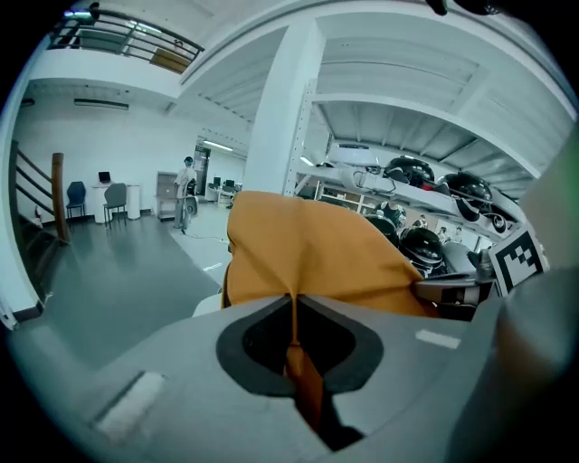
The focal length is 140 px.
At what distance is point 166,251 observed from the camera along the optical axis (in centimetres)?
146.5

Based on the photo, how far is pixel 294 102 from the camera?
57.1 centimetres

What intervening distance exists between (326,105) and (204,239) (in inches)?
113.73

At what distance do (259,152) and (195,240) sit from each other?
2497 millimetres

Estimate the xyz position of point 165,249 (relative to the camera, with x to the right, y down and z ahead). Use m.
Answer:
(-1.787, 0.278, 1.508)

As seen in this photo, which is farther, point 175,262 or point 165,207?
point 165,207

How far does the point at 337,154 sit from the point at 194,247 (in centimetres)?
255.1

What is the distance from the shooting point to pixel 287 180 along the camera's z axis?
72.0 centimetres

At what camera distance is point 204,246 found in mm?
2258

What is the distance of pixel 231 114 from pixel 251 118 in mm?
506

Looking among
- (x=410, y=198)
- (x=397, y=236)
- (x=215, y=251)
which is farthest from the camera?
(x=215, y=251)

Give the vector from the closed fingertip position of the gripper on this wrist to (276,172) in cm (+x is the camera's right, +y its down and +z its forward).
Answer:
(-9.0, -35.4, 57.2)

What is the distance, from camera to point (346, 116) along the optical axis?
0.67m

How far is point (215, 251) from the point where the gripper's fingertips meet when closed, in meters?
2.50

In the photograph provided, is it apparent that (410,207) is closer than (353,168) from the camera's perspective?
No

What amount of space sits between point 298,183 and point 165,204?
3701mm

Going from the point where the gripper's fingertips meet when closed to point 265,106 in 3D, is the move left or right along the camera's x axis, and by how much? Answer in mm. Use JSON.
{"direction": "left", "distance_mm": 154}

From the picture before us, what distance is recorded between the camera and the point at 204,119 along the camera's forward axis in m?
2.57

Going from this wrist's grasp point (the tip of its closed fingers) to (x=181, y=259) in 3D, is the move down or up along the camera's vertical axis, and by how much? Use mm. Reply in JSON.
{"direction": "down", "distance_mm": 339}

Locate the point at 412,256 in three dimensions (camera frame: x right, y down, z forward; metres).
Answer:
(0.647, 0.146, 0.591)

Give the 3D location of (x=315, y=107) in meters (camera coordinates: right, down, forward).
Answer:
(0.136, -0.715, 0.634)

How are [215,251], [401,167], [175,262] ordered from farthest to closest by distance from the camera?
1. [215,251]
2. [175,262]
3. [401,167]

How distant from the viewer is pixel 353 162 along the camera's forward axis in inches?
23.16

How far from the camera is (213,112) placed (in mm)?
2244

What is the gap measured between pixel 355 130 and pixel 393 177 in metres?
0.60

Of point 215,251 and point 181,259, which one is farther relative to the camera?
point 215,251

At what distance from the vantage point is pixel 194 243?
7.256 feet
